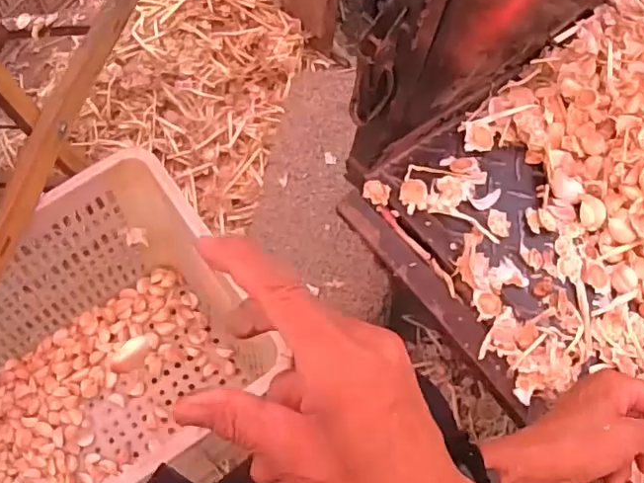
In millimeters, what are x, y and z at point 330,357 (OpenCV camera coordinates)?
(3, 43, 223)

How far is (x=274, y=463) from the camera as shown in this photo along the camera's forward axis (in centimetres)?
23.2

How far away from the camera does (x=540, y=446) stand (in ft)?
1.051

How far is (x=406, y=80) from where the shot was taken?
411 mm

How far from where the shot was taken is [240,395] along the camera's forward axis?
0.242m

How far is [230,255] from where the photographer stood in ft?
0.802

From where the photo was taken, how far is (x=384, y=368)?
0.737 ft

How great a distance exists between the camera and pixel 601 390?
34.1cm

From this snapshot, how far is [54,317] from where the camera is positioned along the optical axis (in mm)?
772

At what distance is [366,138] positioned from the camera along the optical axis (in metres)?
0.467
